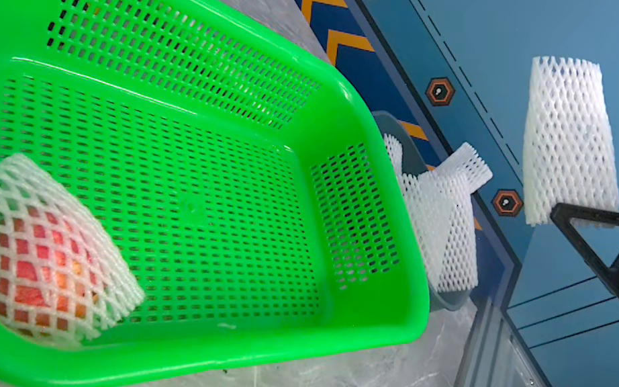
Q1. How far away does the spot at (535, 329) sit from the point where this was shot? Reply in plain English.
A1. That's 749 mm.

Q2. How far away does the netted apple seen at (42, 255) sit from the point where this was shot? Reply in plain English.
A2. That's 221 mm.

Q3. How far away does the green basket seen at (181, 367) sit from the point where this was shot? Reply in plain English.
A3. That's 215 mm.

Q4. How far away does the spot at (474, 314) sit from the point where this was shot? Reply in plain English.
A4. That's 715 mm.

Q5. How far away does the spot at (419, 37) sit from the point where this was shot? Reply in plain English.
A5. That's 703 mm.

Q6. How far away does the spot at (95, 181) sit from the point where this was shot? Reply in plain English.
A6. That's 331 mm.

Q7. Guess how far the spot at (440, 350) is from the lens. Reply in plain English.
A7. Around 579 mm.

